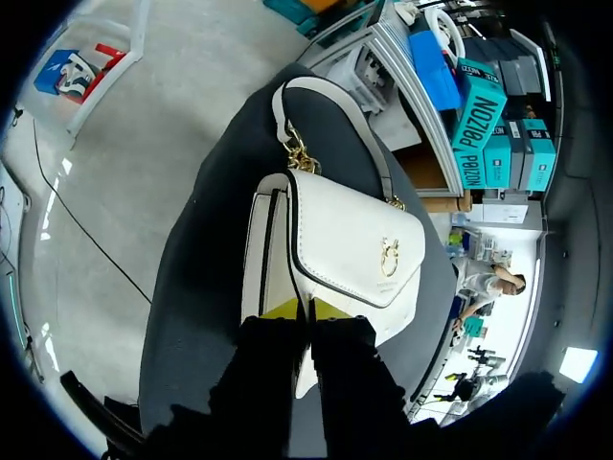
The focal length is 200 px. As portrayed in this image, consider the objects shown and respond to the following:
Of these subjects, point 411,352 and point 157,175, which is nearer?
point 411,352

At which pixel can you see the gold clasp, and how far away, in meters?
[388, 253], 0.142 meters

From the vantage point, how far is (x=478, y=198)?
9.618 feet

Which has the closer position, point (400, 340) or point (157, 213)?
point (400, 340)

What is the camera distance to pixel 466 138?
55.1 centimetres

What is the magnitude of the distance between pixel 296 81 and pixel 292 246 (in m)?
0.15

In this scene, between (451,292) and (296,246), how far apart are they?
39.13 inches

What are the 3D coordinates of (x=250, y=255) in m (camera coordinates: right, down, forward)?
(-0.037, 0.018, 0.130)

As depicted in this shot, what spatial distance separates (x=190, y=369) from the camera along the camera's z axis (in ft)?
0.35

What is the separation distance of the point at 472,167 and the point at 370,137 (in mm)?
911

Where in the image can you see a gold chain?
[299,154]

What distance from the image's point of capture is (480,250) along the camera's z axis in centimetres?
319.1

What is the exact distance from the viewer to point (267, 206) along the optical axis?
12.1 centimetres

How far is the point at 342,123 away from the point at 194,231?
176 millimetres

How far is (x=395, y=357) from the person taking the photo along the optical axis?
350mm

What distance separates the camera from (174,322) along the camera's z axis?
0.342ft

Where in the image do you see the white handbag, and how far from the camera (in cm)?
(354, 249), 12.0 cm

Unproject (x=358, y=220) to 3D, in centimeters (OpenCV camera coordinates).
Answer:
(3.3, -0.5, 12.6)

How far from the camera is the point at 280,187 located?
113 mm

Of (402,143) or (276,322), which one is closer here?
(276,322)
